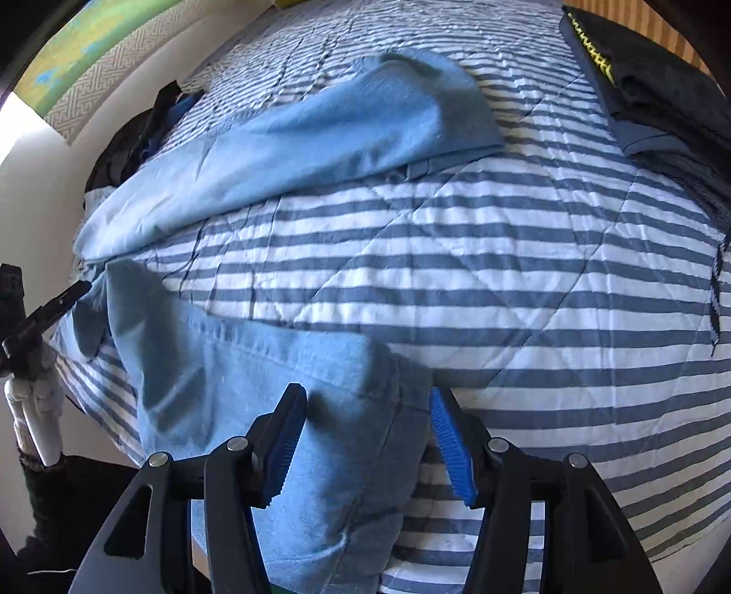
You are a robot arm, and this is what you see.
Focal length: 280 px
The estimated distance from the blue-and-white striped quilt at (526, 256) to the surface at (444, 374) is 8 centimetres.
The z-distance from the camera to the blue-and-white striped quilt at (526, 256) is 14 centimetres.
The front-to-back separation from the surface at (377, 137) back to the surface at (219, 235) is 5 centimetres.
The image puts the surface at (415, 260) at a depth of 15 centimetres.
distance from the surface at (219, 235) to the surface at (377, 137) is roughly 15 centimetres
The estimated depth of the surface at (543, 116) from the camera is 15 centimetres.
